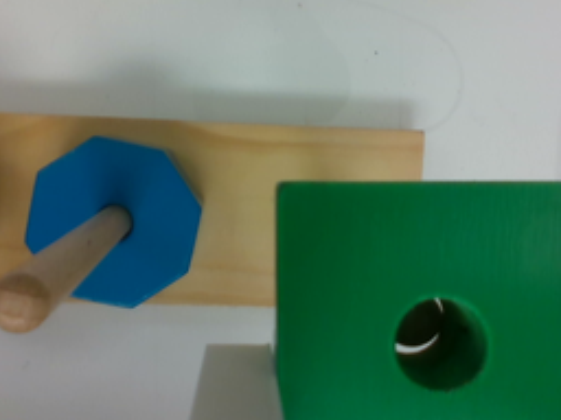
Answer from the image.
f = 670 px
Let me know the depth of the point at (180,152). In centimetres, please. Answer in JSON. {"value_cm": 30.5}
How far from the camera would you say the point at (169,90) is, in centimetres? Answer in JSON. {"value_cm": 32.1}
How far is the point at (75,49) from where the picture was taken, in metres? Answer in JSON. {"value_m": 0.316}
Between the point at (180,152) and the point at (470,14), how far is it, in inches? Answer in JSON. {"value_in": 6.1}
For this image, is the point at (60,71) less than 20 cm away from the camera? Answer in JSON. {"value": false}
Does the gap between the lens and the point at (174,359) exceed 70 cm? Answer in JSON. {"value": false}
